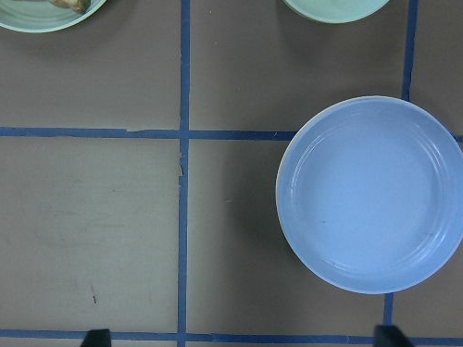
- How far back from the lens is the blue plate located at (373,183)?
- 479 mm
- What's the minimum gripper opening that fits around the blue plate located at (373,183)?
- 214 mm
